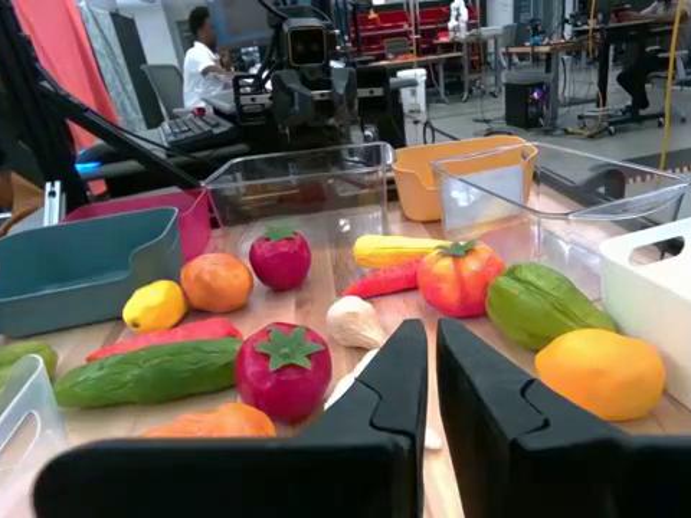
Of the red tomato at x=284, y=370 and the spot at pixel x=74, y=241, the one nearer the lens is the red tomato at x=284, y=370.
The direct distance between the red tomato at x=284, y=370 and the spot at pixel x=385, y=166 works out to 32 cm.
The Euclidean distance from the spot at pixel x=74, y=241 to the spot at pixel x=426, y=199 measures 46 cm.
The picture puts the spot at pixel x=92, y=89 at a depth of 182 cm.
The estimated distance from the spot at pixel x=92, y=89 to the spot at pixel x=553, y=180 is 177 cm.
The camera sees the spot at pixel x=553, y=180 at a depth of 68 cm.
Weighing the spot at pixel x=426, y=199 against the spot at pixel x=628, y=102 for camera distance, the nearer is the spot at pixel x=426, y=199.
